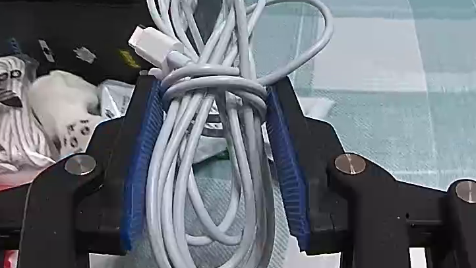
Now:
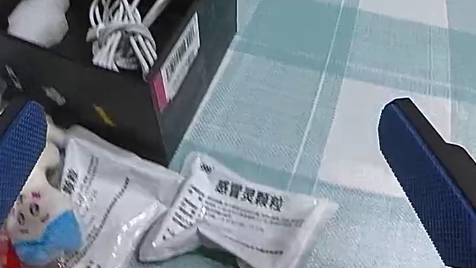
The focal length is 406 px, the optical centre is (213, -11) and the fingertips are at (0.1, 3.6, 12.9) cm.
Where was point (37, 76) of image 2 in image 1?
[69, 44]
